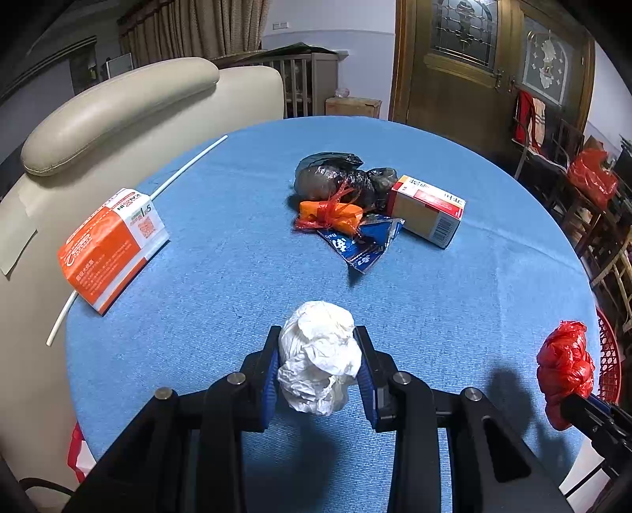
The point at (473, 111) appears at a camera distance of 164 cm.
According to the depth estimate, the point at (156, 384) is 16 cm from the camera.
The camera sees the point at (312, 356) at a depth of 8 cm.
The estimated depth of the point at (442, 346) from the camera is 18 cm.
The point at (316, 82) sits 150 cm from the camera.
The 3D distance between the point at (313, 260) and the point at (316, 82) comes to 195 cm.
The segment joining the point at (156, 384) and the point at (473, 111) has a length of 283 cm.
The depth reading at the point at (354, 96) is 200 cm.
